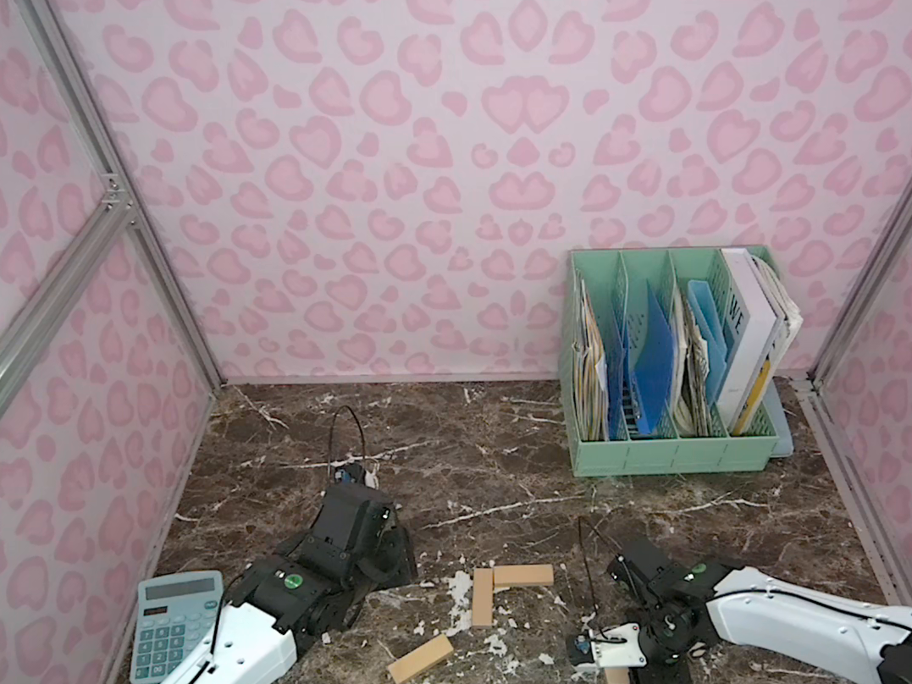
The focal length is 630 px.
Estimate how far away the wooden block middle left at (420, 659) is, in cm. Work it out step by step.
Real span ≈ 9.2 cm
Edges: (390, 676), (450, 642)
Apparent span = √((450 - 390)² + (676 - 642)²) = 69 px
Distance = focal length × real span / apparent span = 630 × 9.2 / 69 = 84.0 cm
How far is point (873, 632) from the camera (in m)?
0.49
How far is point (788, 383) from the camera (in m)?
1.23
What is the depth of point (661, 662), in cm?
76.3
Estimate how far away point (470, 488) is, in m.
1.08
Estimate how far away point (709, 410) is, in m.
1.05
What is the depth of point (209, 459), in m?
1.12
